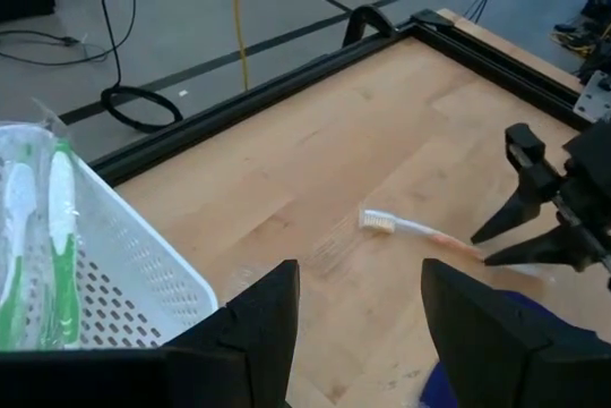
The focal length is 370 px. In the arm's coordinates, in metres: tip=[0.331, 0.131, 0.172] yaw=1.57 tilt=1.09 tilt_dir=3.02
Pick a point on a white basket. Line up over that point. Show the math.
White basket: at (146, 296)
Where the gripper would land: below the image
Error right in the image ≈ -0.101 m
Error up in the image ≈ 0.066 m
Image right, in the arm's axes = (cos(yaw), sin(yaw)) = (cos(1.57), sin(1.57)) = (0.001, 1.000)
Image up, in the arm's axes = (-sin(yaw), cos(yaw)) = (-1.000, 0.001)
Move = error right * image right + error up * image up = -0.101 * (0.001, 1.000) + 0.066 * (-1.000, 0.001) = (-0.066, -0.101) m
Target = tip + move = (0.331, 0.131) + (-0.066, -0.101) = (0.265, 0.030) m
Length of the move = sqrt((-0.066)^2 + (-0.101)^2) = 0.121 m
Lined up already (within 0.02 m)? 0.121 >= 0.02, so no
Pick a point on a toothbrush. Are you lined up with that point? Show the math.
Toothbrush: at (20, 194)
Where the gripper would land: below the image
Error right in the image ≈ -0.164 m
Error up in the image ≈ 0.083 m
Image right, in the arm's axes = (cos(yaw), sin(yaw)) = (cos(1.57), sin(1.57)) = (0.001, 1.000)
Image up, in the arm's axes = (-sin(yaw), cos(yaw)) = (-1.000, 0.001)
Move = error right * image right + error up * image up = -0.164 * (0.001, 1.000) + 0.083 * (-1.000, 0.001) = (-0.083, -0.164) m
Target = tip + move = (0.331, 0.131) + (-0.083, -0.164) = (0.248, -0.033) m
Length of the move = sqrt((-0.083)^2 + (-0.164)^2) = 0.184 m
Lined up (within 0.02 m)? 0.184 >= 0.02, so no
